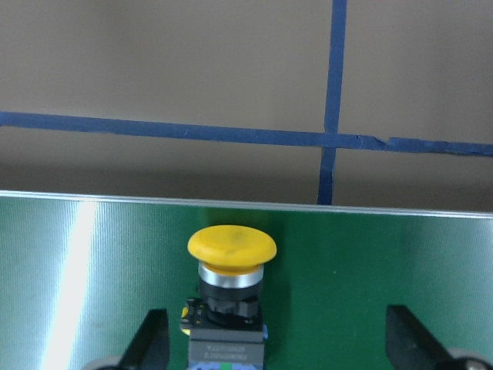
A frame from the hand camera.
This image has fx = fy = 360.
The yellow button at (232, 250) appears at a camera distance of 16 cm.
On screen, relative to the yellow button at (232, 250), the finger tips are lower.
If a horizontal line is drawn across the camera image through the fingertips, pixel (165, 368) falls below it.
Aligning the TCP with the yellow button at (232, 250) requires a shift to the left.
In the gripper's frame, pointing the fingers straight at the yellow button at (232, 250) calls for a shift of 2 cm to the left and 3 cm up.
